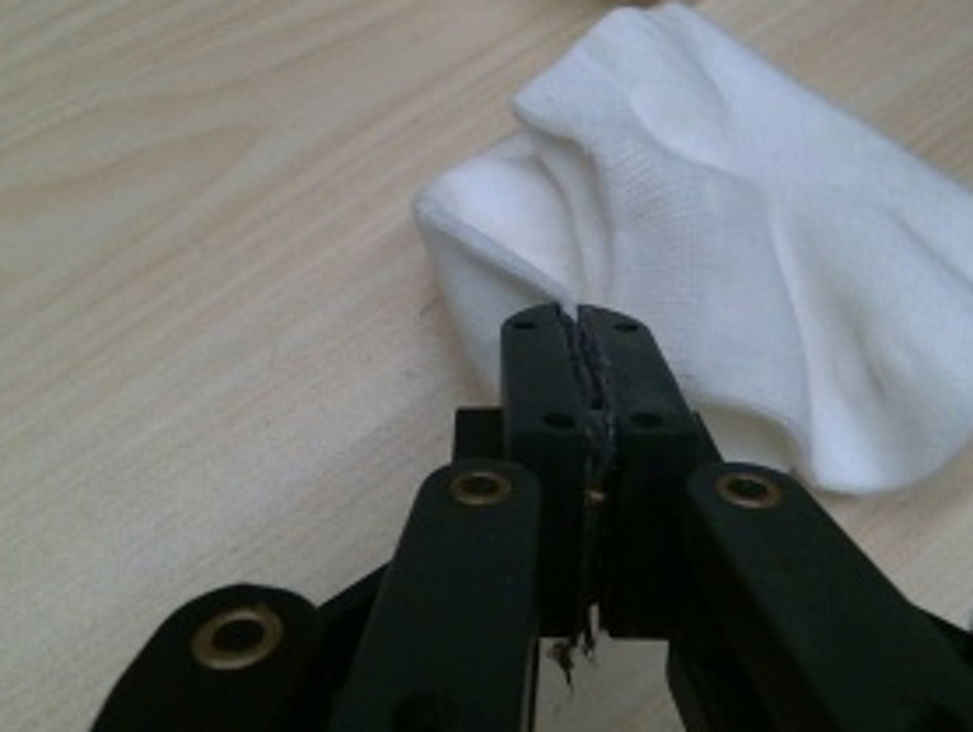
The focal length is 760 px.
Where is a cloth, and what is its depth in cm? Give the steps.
Location: (687, 201)
Edge pixels: (504, 141), (966, 439)
Apparent size = sqrt((966 - 504)^2 + (439 - 141)^2) = 550 px
Actual size: about 9.1 cm
Distance = focal length * actual size / apparent size = 760 * 9.1 / 550 = 12.6 cm
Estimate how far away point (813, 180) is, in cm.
13.0
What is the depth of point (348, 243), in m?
0.149
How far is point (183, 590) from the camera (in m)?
0.120
